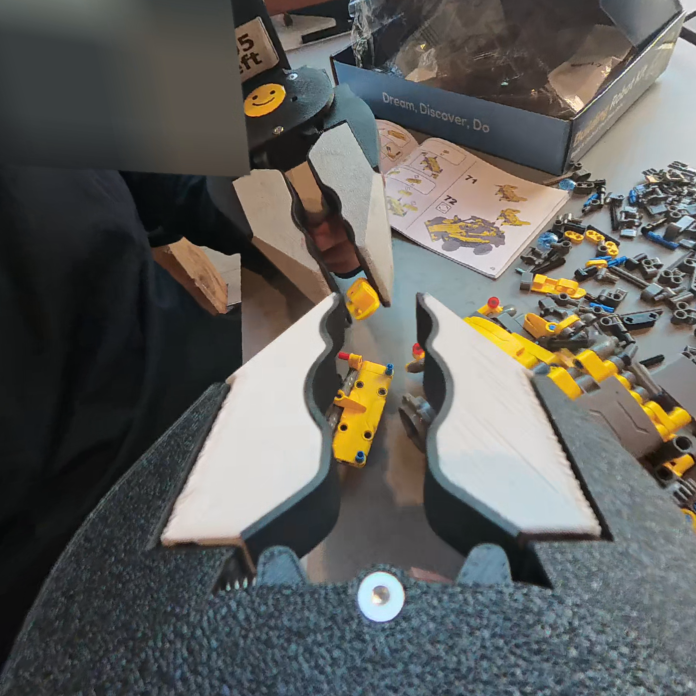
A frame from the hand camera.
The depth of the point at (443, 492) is 70 mm.
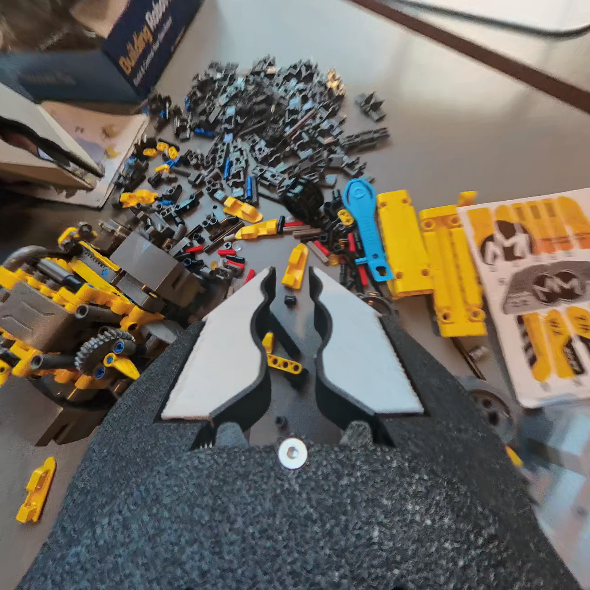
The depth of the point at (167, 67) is 318 mm.
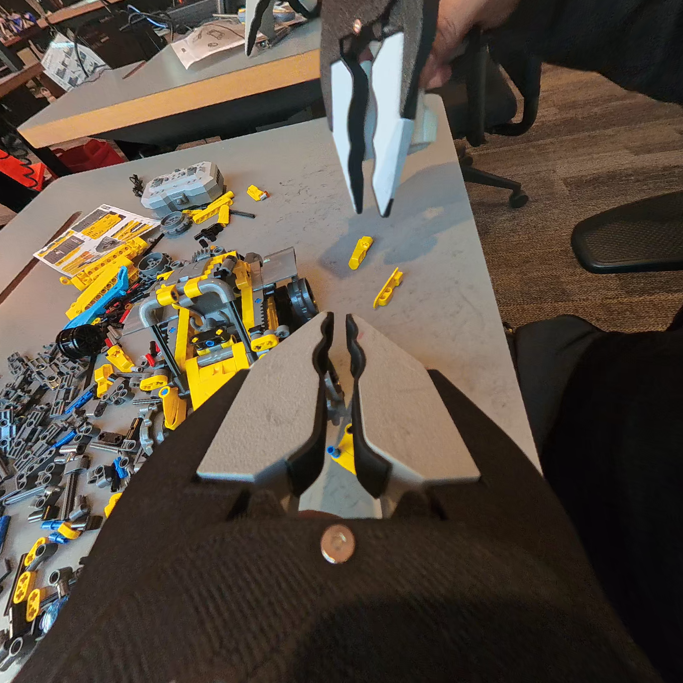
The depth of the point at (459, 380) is 195 mm.
